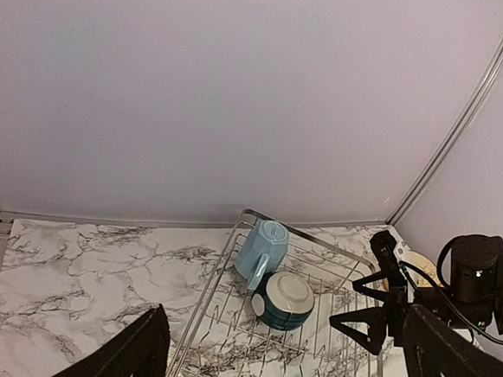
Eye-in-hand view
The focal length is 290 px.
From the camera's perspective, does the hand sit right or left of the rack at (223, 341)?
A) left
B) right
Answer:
B
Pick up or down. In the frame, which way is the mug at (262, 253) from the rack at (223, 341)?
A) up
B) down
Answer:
A
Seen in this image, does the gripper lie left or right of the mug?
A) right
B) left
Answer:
A
